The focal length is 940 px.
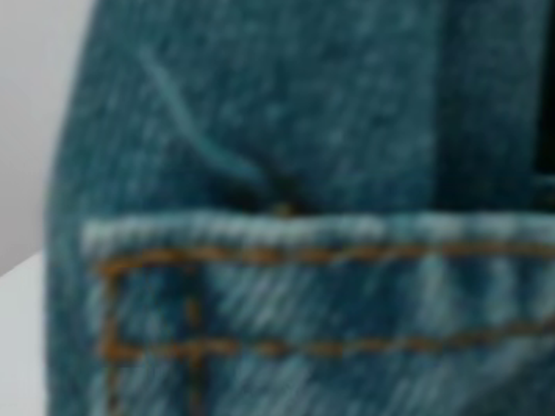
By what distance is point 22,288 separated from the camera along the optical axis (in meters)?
0.649

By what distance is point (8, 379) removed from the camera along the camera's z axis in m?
0.524

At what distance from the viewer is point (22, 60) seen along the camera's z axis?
73.5 cm

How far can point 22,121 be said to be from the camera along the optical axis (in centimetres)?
76.5

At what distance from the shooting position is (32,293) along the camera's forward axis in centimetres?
63.3

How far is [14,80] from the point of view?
2.451 feet
